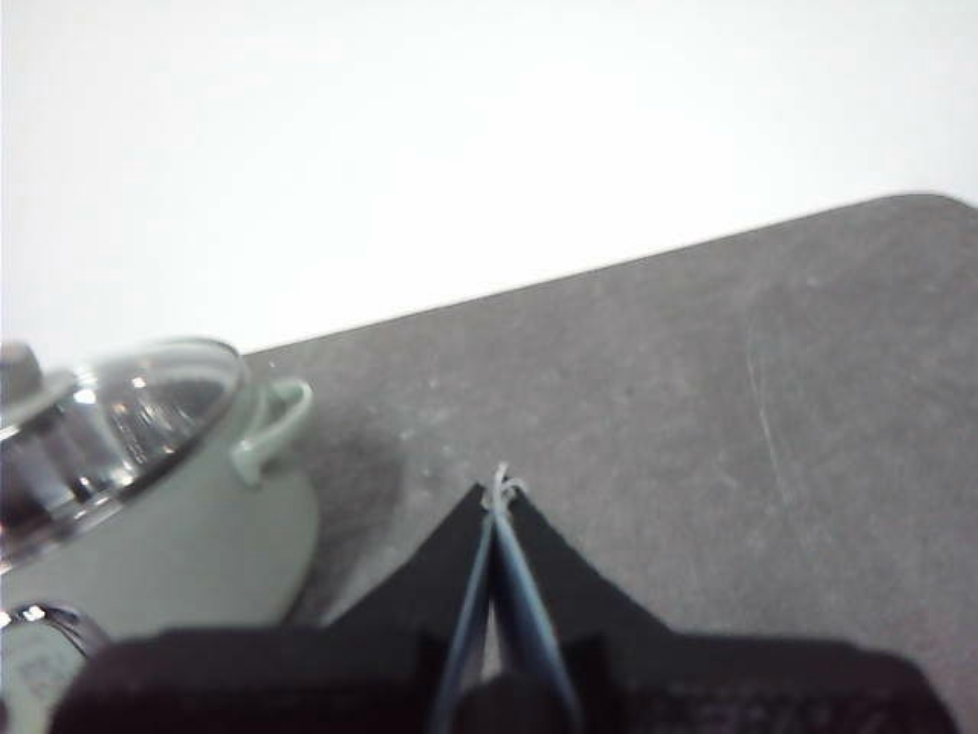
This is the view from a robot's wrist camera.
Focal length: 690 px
wrist-cam vertical offset from the tool axis to the pot at [158, 503] (inches): 4.1 down
the pot at [158, 503] horizontal side vs hand: left
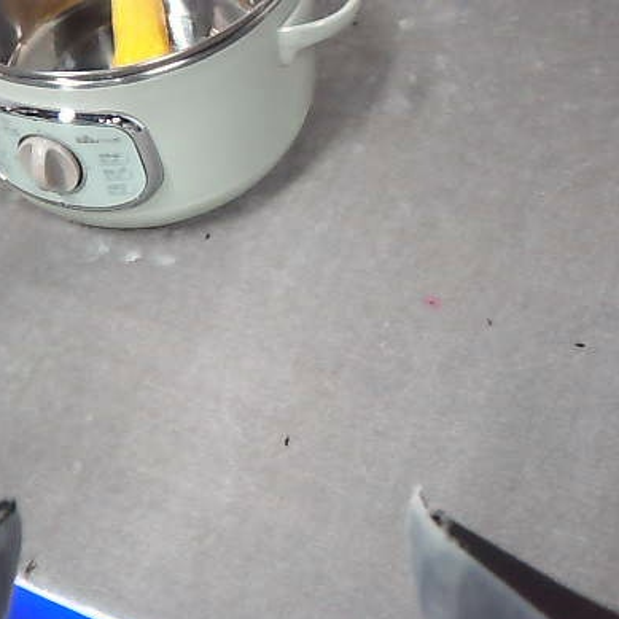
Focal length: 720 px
wrist-cam vertical offset from the tool axis to the handle (inches): 4.2 up
the handle horizontal side vs hand: right
